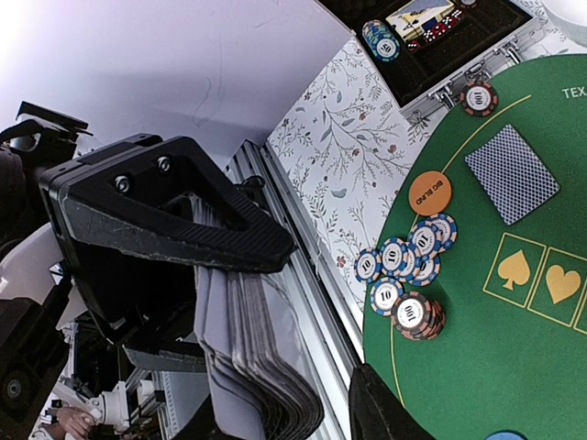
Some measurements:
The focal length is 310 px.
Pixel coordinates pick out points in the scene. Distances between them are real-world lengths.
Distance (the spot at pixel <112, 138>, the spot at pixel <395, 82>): 0.525 m
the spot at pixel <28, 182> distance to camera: 0.147 m
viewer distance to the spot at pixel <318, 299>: 0.378 m
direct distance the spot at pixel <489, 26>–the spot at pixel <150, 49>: 0.522 m
